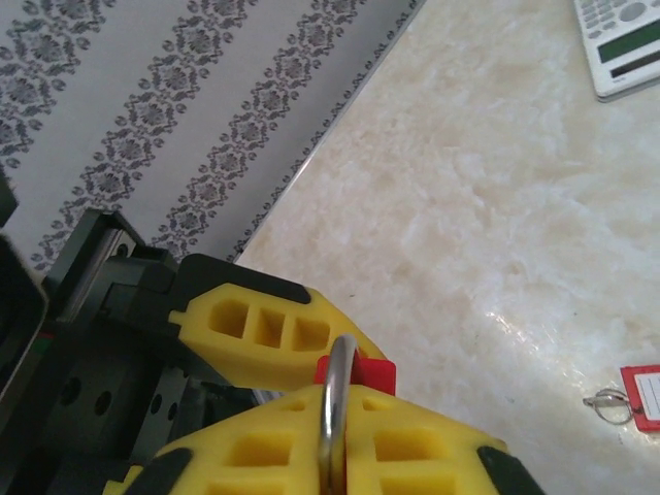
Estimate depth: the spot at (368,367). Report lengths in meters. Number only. 0.105
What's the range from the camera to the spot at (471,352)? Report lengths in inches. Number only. 13.9
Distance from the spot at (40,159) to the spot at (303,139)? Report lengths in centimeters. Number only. 38.2
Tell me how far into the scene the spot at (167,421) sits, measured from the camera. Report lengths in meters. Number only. 0.128
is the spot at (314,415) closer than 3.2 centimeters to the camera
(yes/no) No.
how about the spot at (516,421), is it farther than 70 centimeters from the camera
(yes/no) No.
